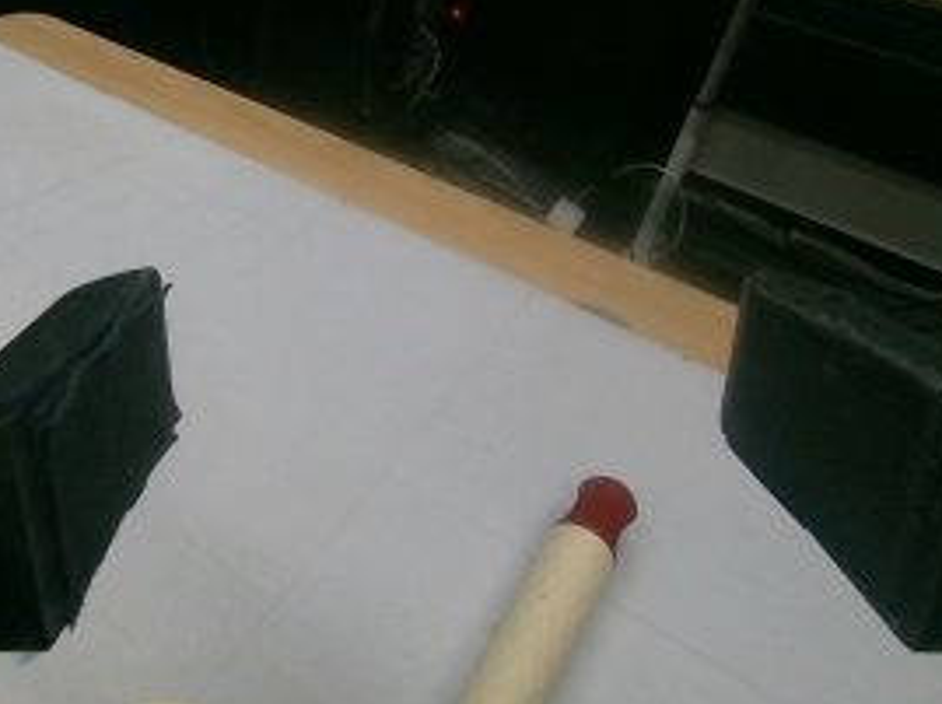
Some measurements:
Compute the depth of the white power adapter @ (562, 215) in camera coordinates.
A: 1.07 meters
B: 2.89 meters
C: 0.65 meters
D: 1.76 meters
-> D
